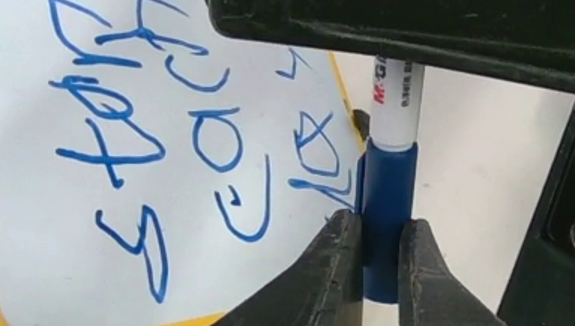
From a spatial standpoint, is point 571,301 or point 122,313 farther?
point 571,301

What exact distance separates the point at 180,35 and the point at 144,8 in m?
0.023

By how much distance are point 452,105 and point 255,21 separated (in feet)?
1.511

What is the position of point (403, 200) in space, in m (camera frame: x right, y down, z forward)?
(0.025, 0.008, 0.136)

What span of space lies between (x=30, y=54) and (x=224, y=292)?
0.131m

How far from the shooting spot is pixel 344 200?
42.2 centimetres

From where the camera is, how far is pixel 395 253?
5.27 inches

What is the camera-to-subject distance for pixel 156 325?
27.8 centimetres

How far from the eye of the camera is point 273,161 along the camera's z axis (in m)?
0.383

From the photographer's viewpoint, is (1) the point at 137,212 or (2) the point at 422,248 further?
(1) the point at 137,212

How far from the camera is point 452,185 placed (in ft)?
1.665

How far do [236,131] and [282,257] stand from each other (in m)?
0.074

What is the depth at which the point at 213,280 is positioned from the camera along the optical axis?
1.019 feet

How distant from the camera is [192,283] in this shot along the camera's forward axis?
0.989 feet

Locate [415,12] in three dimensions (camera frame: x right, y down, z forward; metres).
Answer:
(0.021, -0.025, 0.105)

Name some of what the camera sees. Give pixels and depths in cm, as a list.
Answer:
- blue cap [388,196]: 13.5 cm

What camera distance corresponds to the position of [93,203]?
0.281m

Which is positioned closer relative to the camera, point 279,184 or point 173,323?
point 173,323
